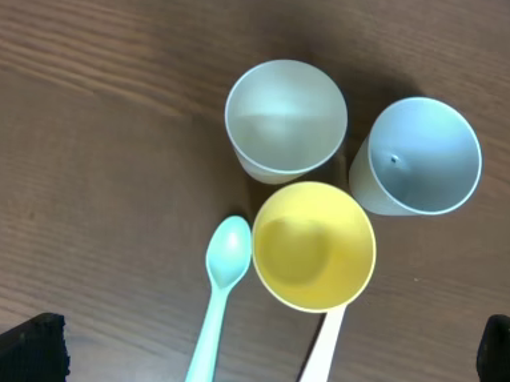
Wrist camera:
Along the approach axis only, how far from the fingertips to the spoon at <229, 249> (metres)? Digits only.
0.202

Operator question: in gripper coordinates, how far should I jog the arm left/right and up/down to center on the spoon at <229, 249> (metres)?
left by 0.027 / down by 0.115

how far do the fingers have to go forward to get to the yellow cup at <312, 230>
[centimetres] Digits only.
21.5

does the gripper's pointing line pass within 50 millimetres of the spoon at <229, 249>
No

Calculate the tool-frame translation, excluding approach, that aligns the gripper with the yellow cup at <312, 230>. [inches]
right by 1.4 / down by 4.2

